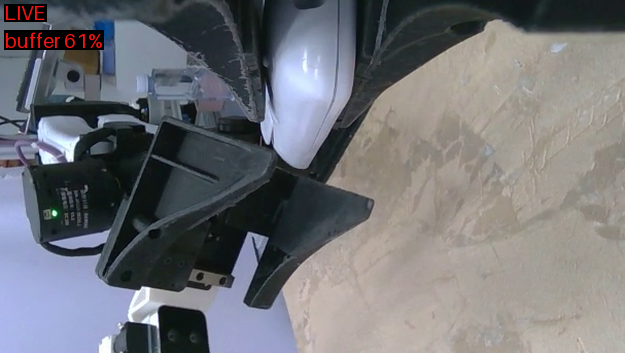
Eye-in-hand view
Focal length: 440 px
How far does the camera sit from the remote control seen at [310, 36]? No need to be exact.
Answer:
9 centimetres
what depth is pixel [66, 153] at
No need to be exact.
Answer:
46 centimetres
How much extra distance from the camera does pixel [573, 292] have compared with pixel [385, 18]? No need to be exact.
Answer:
19 centimetres
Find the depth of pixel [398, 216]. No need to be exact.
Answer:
40 centimetres
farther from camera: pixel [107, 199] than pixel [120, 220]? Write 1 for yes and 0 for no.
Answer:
1
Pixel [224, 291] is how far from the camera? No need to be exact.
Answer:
72 centimetres
